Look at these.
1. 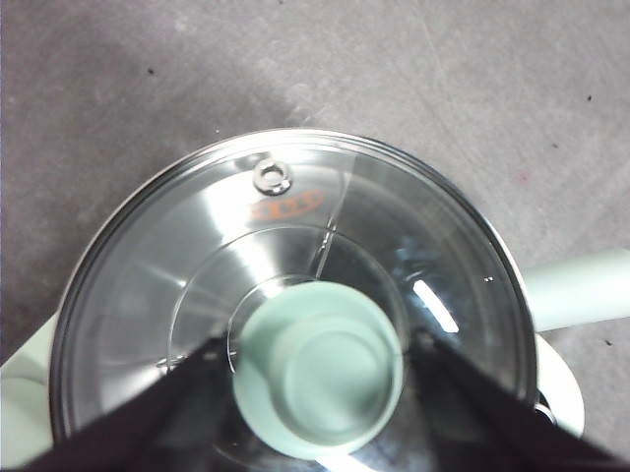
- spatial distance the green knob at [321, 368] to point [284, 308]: 0.020 m.
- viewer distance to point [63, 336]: 0.140 m.
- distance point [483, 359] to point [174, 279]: 0.116 m.
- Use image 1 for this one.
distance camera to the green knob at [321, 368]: 0.101 m.
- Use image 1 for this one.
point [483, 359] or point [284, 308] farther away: Point [483, 359].
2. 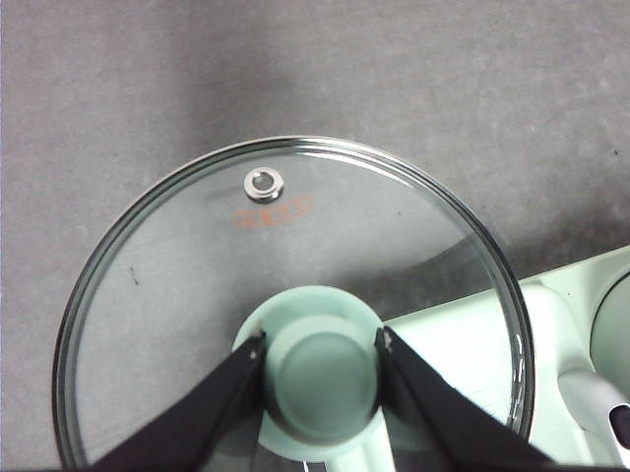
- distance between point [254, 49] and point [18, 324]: 0.309 m.
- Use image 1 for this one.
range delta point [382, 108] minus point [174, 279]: 0.151 m.
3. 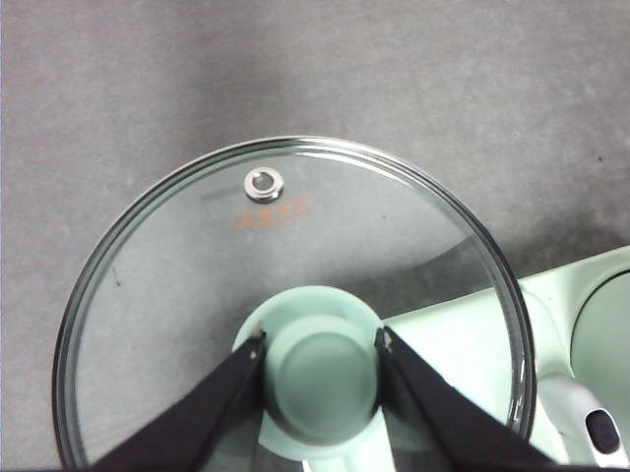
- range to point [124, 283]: 0.367 m.
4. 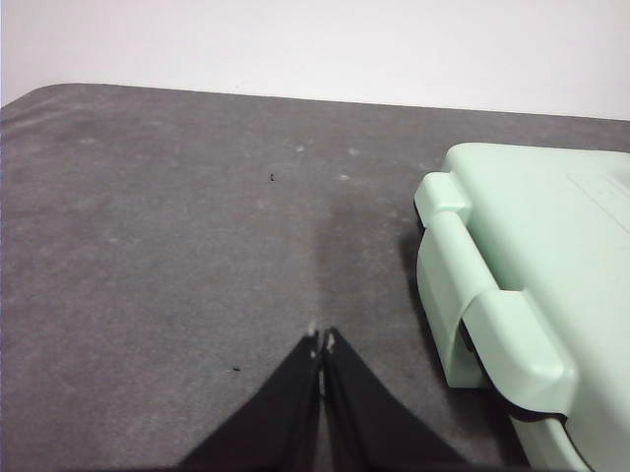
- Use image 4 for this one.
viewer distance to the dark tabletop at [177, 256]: 0.333 m.
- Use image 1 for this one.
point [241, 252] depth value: 0.172 m.
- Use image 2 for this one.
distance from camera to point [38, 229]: 0.370 m.
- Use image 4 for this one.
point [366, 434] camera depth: 0.073 m.
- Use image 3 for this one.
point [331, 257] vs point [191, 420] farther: Point [331, 257].
